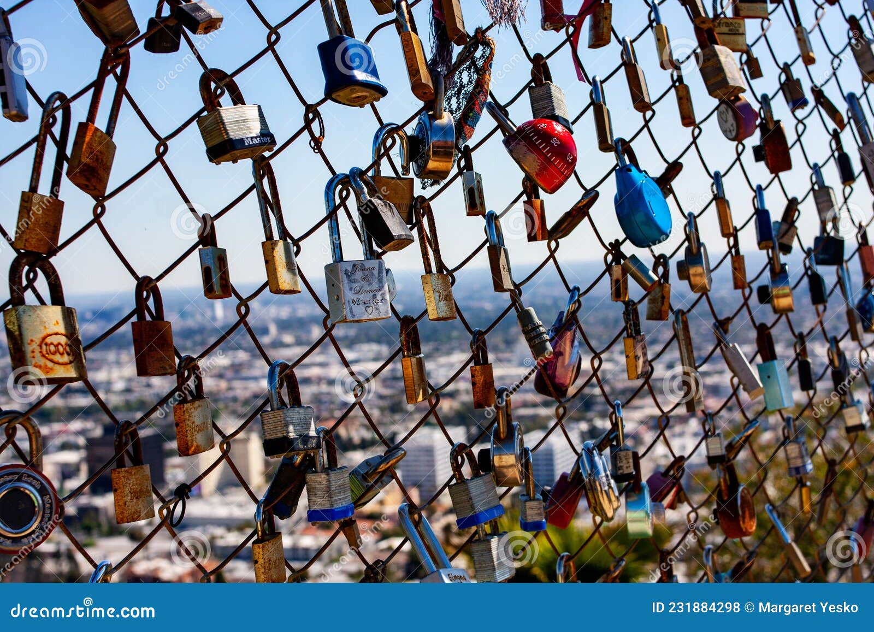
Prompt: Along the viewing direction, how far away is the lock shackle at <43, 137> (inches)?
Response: It's about 24 inches away.

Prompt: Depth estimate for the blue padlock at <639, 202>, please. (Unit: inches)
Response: It's 32 inches away.

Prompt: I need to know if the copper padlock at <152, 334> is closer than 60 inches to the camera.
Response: yes

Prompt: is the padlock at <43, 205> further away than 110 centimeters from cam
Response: no

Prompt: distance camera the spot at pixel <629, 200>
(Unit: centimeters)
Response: I'd say 82 centimeters.

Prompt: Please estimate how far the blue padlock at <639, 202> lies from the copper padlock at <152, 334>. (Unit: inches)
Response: roughly 14 inches

